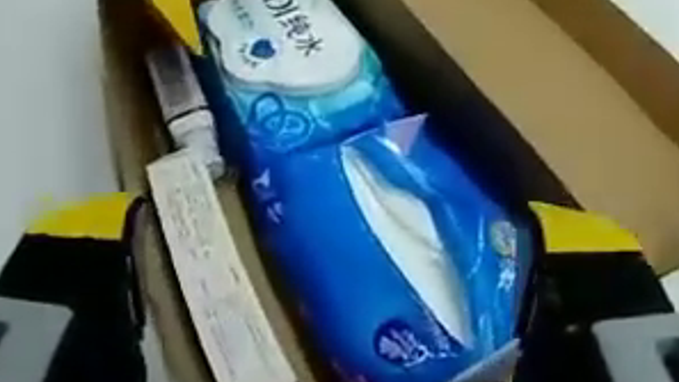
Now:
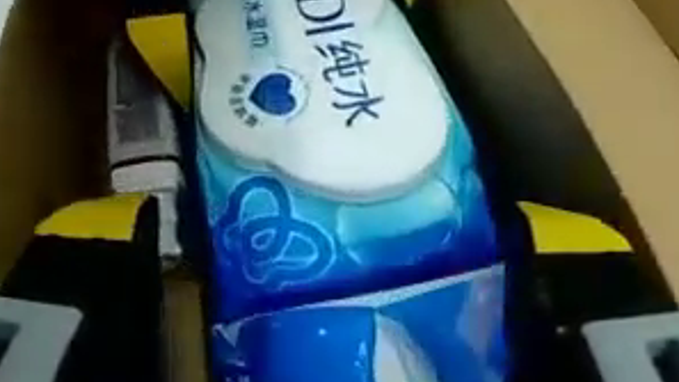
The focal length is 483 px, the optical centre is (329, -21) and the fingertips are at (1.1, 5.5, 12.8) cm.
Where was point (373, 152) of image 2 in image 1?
[322, 66]
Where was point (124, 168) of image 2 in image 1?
[175, 121]
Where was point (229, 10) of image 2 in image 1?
[225, 13]
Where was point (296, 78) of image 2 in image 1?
[272, 39]
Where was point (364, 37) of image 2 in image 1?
[307, 12]
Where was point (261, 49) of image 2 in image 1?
[250, 29]
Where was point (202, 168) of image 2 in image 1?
[230, 96]
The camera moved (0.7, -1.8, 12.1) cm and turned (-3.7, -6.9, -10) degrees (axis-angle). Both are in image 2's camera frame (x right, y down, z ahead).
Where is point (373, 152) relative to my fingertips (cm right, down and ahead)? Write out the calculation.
In image 1: (322, 66)
Lens distortion: small
Without the rotation = (322, 66) rotated by (3.7, 6.9, 10) degrees = (368, 37)
Parallax in y = 37 − 152 = -115 px
Pixels from centre = 37 − (-21) = 58 px
Depth = (focal length × move down − pixels from centre × move ahead) / parallax = (483 × (-1.8) − 58 × 12.1) / (-115) = (-869.4 − 701.8) / (-115) = -1571.2 / (-115) = 13.7 cm
Right of the camera ≈ 1.3 cm
Down from the camera ≈ 5.1 cm
Offset = (right, down, depth) − fingertips = (1.3, 5.1, 13.7) − (1.1, 5.5, 12.8) = (0.2, -0.4, 0.9) cm
Between the fingers? maybe
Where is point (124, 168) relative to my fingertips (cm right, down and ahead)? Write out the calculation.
In image 1: (175, 121)
Lens distortion: too large to triangulate
Estimated depth ≈ 15.4 cm
Right of the camera ≈ -7.4 cm
Down from the camera ≈ 6.8 cm
Offset = (right, down, depth) − fingertips = (-7.4, 6.8, 15.4) − (1.1, 5.5, 12.8) = (-8.5, 1.3, 2.6) cm
Between the fingers? no
